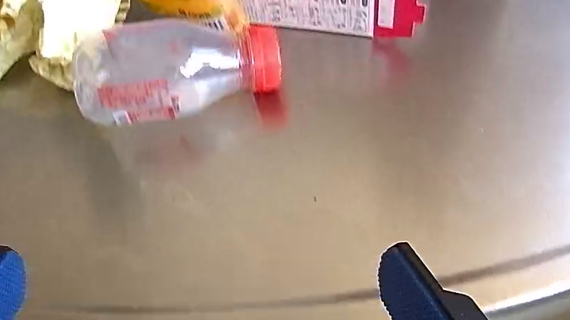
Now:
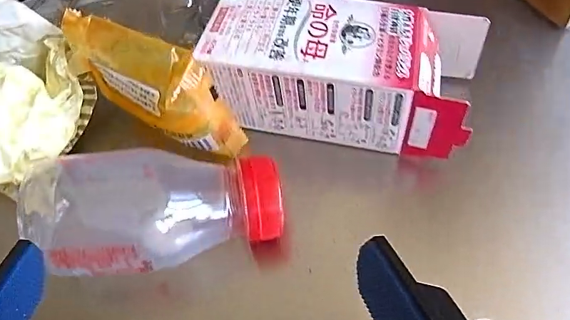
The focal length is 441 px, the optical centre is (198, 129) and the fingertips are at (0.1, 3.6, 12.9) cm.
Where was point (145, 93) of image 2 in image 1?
out of view
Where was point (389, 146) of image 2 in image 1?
[364, 28]
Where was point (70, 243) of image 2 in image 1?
[114, 81]
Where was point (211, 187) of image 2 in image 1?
[225, 44]
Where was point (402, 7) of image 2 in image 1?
out of view
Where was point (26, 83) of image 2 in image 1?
out of view
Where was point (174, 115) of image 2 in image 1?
out of view
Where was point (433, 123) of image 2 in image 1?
[394, 1]
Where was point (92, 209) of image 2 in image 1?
[132, 62]
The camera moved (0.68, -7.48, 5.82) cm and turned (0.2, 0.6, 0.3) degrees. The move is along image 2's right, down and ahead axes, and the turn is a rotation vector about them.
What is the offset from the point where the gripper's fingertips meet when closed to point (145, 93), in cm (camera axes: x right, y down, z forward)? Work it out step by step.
In image 1: out of view, so can't triangulate
Estimated depth ≈ 20.2 cm
Right of the camera = (x - centre x) · depth / focal length = (145 - 198) · 20.2 / 441 = -2.4 cm
Down from the camera = (y - centre y) · depth / focal length = (93 - 129) · 20.2 / 441 = -1.6 cm
Offset = (right, down, depth) - fingertips = (-2.4, -1.6, 20.2) - (0.1, 3.6, 12.9) = (-2.5, -5.2, 7.3) cm
Would closing now pinch that exact spot? no
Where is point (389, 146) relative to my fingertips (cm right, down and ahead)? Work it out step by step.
In image 1: (364, 28)
Lens distortion: too large to triangulate
Estimated depth ≈ 21.5 cm
Right of the camera ≈ 10.0 cm
Down from the camera ≈ 0.9 cm
Offset = (right, down, depth) - fingertips = (10.0, 0.9, 21.5) - (0.1, 3.6, 12.9) = (9.9, -2.7, 8.6) cm
Would closing now pinch that exact spot? no
